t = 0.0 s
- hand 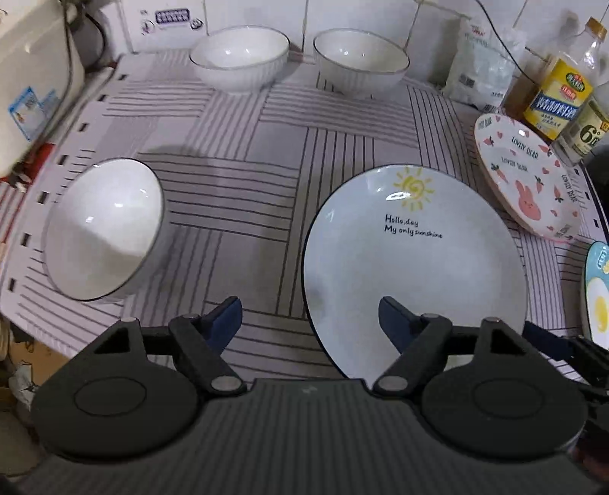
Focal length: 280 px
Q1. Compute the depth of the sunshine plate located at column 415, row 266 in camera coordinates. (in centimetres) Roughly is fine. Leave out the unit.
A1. 23

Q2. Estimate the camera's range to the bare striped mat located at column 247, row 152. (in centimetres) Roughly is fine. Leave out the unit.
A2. 27

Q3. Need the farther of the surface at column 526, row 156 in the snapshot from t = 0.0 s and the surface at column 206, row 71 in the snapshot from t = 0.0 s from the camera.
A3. surface at column 526, row 156 in the snapshot from t = 0.0 s

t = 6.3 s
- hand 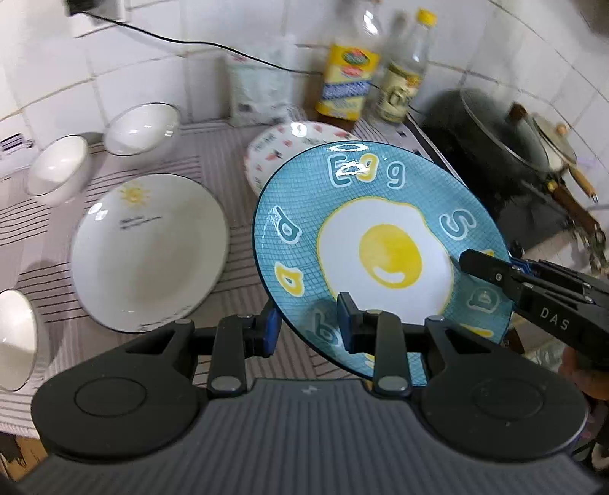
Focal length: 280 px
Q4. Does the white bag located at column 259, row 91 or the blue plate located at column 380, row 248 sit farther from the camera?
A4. white bag

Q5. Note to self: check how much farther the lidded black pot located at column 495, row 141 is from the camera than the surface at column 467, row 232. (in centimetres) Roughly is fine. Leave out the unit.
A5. 20

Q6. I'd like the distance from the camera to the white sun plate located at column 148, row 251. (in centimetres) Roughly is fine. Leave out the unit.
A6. 29

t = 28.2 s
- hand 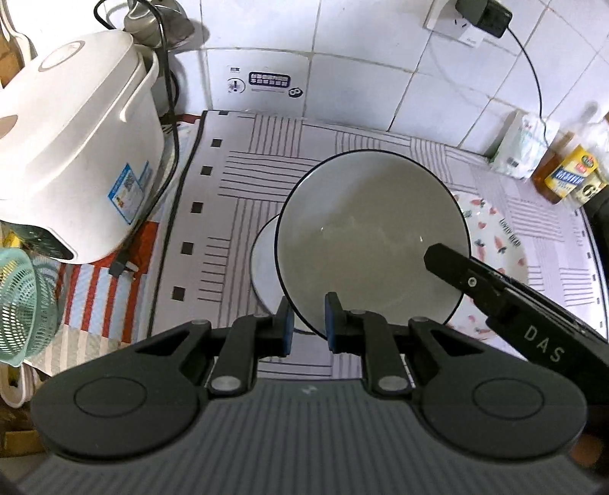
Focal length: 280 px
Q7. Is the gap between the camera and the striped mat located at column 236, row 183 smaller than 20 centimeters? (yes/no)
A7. no

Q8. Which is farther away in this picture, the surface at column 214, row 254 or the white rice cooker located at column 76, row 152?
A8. surface at column 214, row 254

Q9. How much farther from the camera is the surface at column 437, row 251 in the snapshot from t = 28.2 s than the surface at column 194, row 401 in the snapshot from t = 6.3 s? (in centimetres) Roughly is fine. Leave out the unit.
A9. 10

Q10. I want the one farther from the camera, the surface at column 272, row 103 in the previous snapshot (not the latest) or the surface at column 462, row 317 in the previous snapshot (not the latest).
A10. surface at column 272, row 103 in the previous snapshot (not the latest)

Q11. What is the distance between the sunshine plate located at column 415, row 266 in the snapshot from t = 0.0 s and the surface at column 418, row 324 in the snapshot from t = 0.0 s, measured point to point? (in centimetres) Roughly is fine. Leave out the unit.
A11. 14

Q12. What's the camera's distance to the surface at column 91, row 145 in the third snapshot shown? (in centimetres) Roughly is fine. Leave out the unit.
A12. 19

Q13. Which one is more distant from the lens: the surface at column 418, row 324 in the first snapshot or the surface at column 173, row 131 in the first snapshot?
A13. surface at column 173, row 131 in the first snapshot

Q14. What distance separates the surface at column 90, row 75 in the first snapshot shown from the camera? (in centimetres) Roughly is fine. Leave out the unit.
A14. 33

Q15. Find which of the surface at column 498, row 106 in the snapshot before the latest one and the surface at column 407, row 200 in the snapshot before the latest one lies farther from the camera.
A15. surface at column 498, row 106 in the snapshot before the latest one

